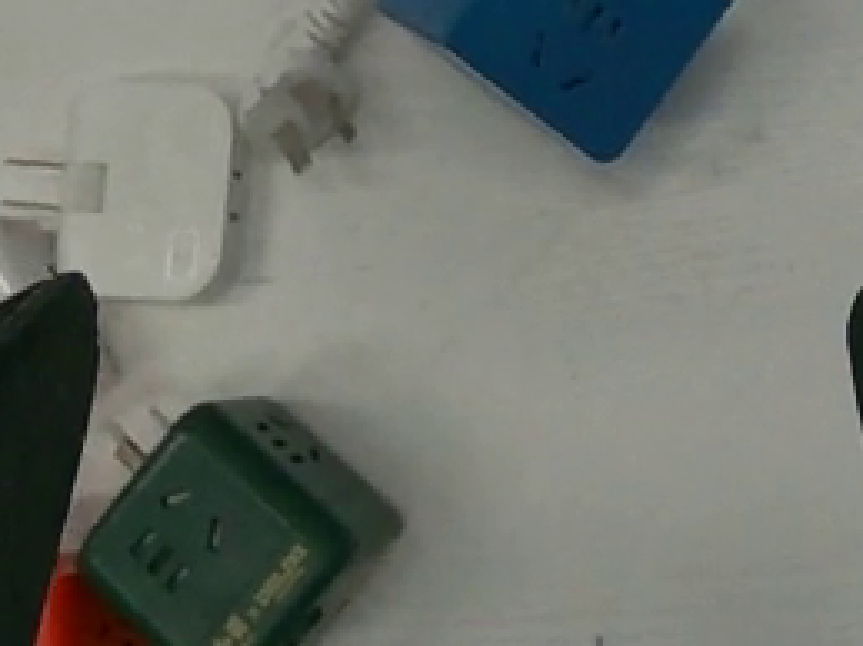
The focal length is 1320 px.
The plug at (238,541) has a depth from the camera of 32.2 cm.
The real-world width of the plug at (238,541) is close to 6.6 cm.
